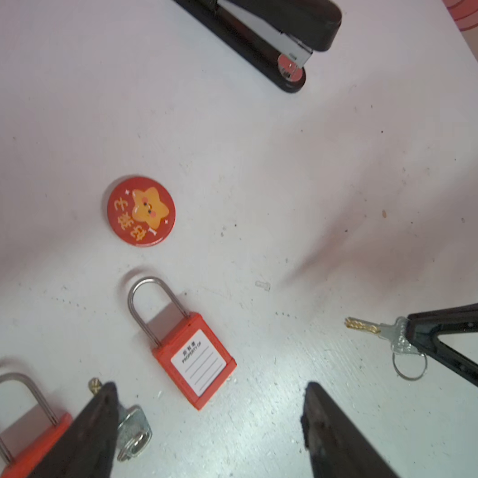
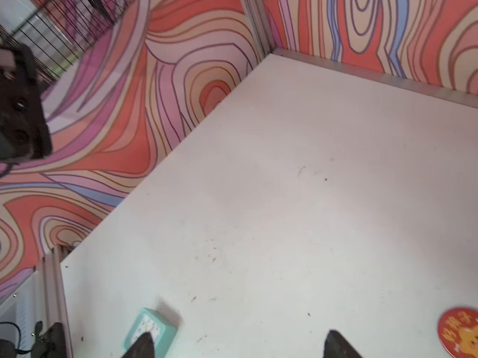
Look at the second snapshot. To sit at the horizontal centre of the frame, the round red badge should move left.
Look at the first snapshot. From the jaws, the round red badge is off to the left as seen in the photo.
